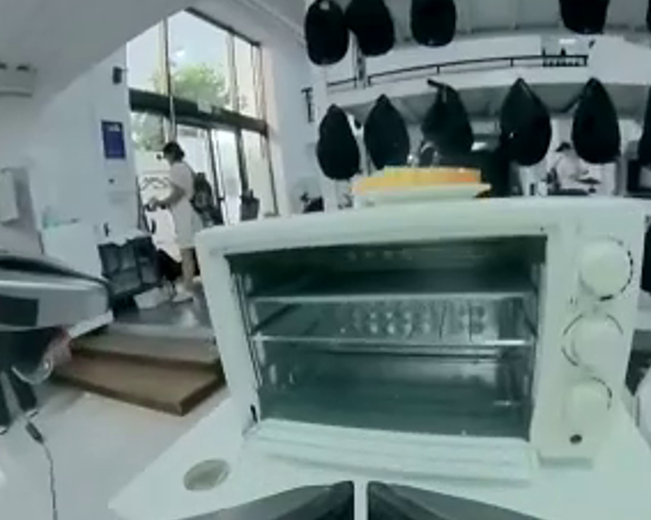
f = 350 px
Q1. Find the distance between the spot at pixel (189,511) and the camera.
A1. 11.6 in, roughly.

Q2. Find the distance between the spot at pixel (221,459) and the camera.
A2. 14.8 in, roughly.

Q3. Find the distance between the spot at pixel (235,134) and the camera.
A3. 244.6 in, roughly.

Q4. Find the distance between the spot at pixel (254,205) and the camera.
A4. 189.8 in, roughly.

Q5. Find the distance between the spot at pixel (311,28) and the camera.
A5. 46.0 in, roughly.

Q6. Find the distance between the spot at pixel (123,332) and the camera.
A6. 120.0 in, roughly.

